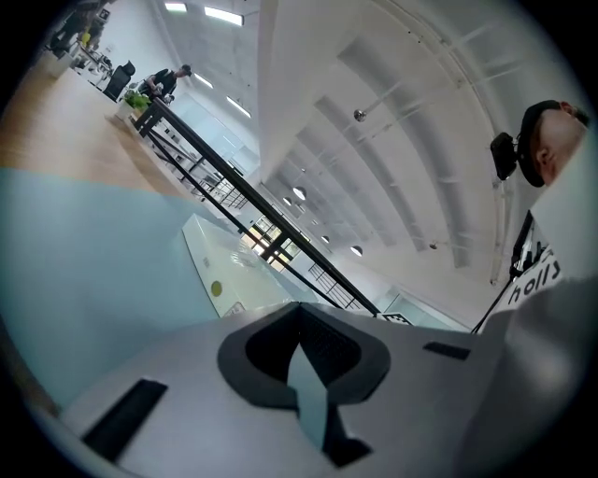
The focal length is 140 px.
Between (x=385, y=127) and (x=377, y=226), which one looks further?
(x=377, y=226)

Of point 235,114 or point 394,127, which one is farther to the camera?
point 235,114

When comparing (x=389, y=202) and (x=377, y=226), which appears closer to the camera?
(x=389, y=202)

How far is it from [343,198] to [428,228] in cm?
309.8

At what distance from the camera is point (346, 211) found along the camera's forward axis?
18.419 ft

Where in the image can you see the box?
(220,265)

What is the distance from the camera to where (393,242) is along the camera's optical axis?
4998 millimetres

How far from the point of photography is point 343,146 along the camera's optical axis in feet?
11.49

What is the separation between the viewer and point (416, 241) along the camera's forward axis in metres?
4.15

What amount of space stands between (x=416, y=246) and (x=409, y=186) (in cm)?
256.3

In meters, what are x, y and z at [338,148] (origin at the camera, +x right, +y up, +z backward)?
(1.128, 2.633, -3.691)

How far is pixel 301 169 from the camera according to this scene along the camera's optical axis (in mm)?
5334

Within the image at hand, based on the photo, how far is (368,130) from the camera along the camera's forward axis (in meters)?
2.58

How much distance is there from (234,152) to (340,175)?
4263 mm

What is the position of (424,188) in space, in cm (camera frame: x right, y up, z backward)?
(297.6, 119.6, -263.7)

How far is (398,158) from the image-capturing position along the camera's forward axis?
2.62m

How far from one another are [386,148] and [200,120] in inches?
269.74

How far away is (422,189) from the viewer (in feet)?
8.93
